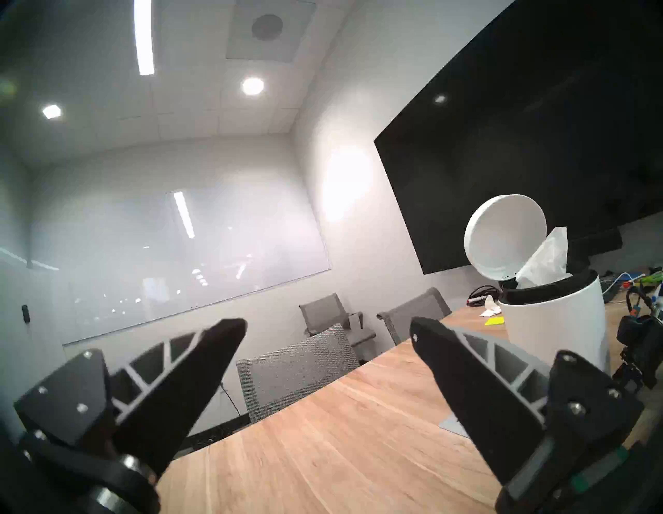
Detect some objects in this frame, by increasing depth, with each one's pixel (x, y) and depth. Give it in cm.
- white plastic bag: [547, 265], 33.2 cm
- white trash can: [503, 234], 48.1 cm
- gray mesh chair: [270, 383], 89.7 cm
- crumpled white tissue: [492, 308], 103.8 cm
- gray mesh chair: [431, 304], 134.4 cm
- whiteboard: [122, 259], 209.0 cm
- gray mesh chair: [319, 315], 255.6 cm

